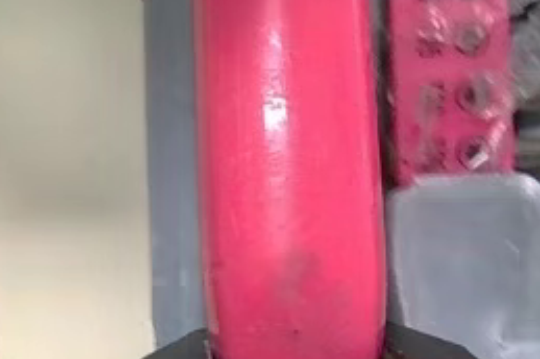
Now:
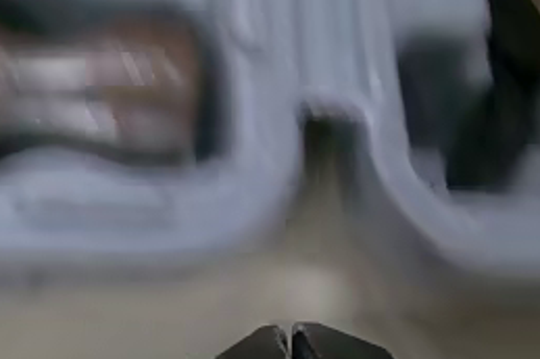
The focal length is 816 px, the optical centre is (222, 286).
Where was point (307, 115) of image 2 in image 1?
out of view
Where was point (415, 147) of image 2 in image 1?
out of view
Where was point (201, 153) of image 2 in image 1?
out of view
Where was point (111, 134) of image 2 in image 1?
out of view
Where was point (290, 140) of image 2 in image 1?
out of view
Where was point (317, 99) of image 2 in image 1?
out of view
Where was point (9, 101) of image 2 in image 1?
out of view
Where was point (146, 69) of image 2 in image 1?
out of view
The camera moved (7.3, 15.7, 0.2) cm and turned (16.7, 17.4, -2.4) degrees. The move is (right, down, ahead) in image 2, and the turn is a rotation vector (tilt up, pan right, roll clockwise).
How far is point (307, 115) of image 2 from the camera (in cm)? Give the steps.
Match in image 1: out of view, so can't triangulate
Estimated depth ≈ 9.1 cm
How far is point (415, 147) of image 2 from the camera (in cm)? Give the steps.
Match in image 1: out of view, so can't triangulate
Estimated depth ≈ 9.8 cm
